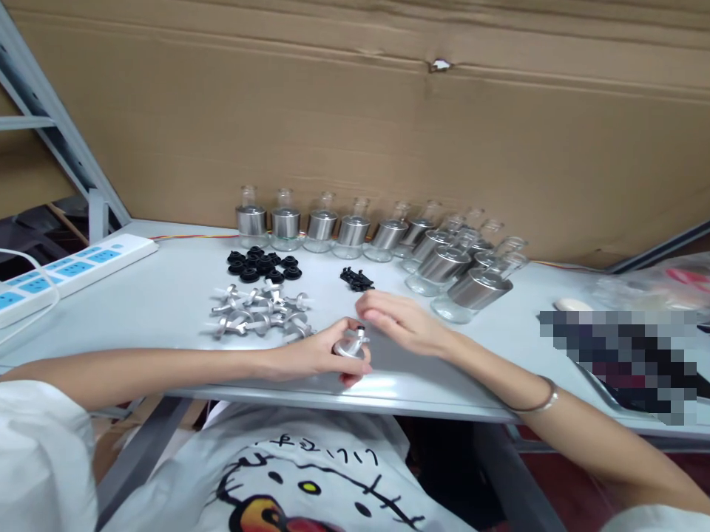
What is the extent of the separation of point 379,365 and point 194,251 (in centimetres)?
39.2

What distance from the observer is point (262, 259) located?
0.367 metres

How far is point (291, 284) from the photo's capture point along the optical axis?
14.83 inches

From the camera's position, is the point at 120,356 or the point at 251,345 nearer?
the point at 120,356

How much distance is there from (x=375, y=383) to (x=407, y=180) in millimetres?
425

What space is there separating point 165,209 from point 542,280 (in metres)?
0.859

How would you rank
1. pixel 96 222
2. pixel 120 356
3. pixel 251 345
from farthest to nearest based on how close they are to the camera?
pixel 96 222 → pixel 251 345 → pixel 120 356

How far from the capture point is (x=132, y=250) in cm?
33.0

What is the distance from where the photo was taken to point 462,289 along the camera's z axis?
1.162 feet

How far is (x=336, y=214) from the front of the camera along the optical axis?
16.97 inches

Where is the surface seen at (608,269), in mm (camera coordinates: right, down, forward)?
(589, 9, 660)

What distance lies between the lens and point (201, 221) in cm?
50.7

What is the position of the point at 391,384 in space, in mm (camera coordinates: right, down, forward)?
(39, 178, 277)

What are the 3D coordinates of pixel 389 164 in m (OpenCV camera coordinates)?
(0.058, -0.239, 0.428)

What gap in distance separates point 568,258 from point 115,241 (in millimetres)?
920

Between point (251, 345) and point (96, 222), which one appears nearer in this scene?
point (251, 345)

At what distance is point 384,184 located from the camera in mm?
444

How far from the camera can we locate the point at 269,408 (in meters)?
0.355

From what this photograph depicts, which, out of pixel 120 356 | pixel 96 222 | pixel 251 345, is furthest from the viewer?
pixel 96 222

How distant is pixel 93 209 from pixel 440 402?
69.5cm

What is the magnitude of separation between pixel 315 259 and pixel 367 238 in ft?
0.390

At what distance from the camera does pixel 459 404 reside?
28.0 cm
